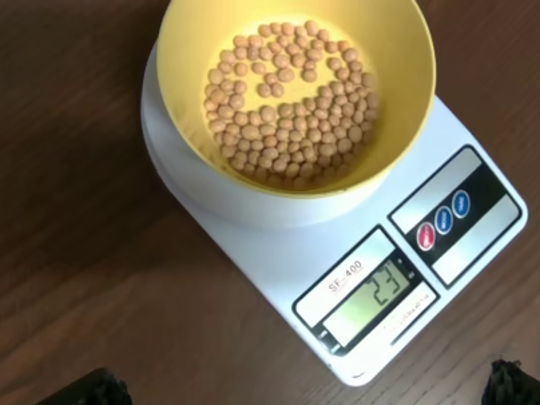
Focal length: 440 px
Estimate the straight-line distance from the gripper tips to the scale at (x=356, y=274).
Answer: The gap is 0.148 metres.
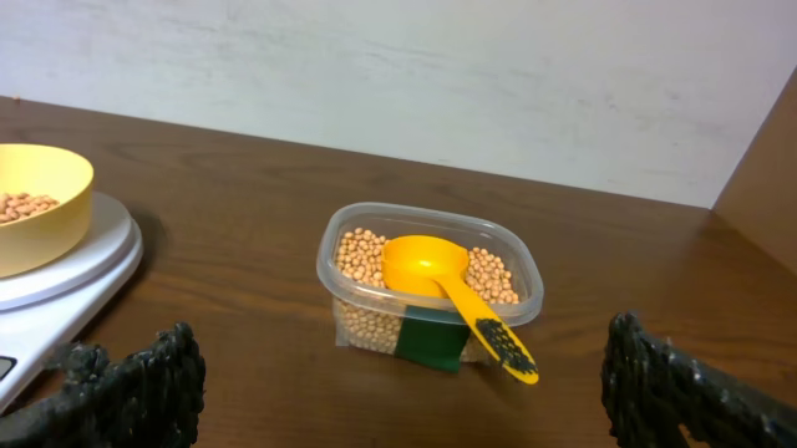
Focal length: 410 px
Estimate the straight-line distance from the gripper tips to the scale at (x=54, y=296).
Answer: The gap is 0.287 metres.
